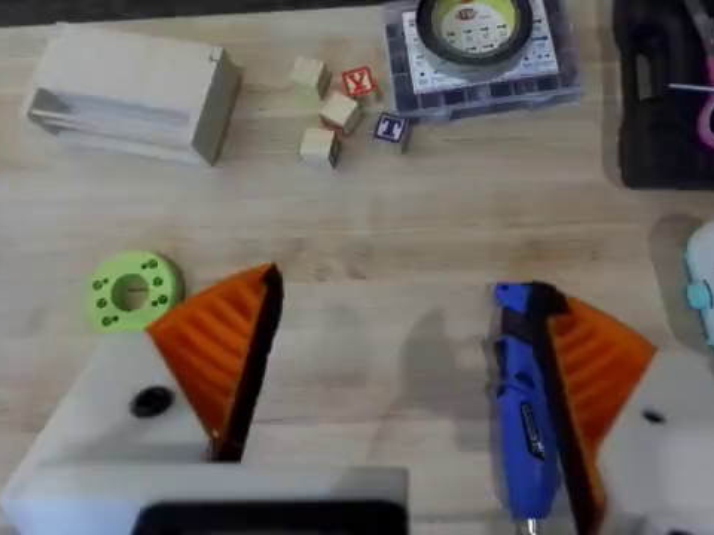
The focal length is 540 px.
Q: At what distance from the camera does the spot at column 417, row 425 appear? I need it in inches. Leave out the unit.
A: 19.9
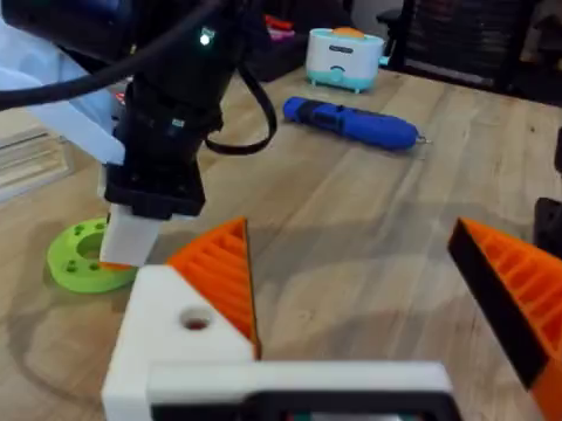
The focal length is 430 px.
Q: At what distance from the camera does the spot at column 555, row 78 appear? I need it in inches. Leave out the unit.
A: 65.5
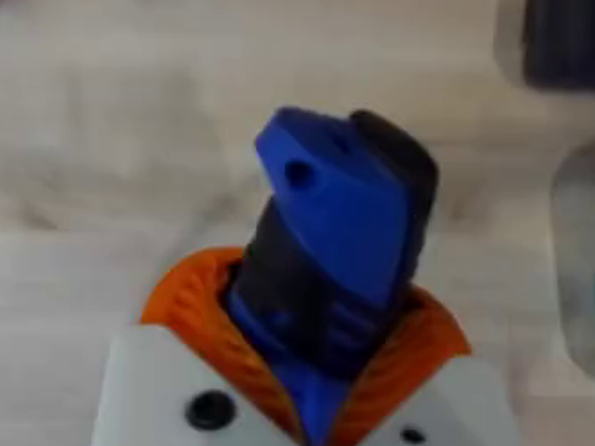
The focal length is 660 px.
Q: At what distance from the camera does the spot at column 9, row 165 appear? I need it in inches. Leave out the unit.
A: 14.2
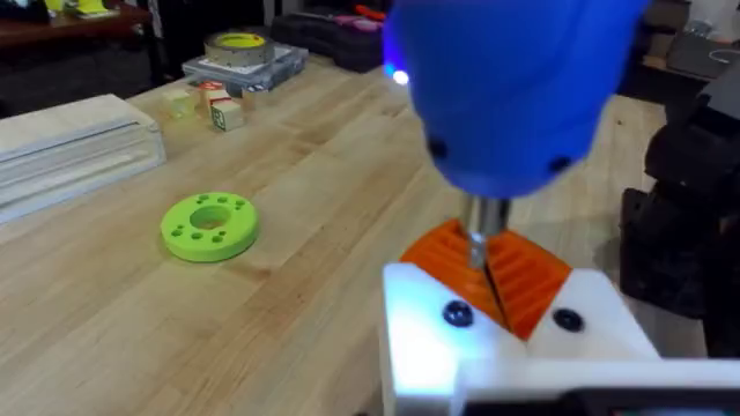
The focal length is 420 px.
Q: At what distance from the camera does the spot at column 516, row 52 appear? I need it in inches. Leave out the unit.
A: 2.6
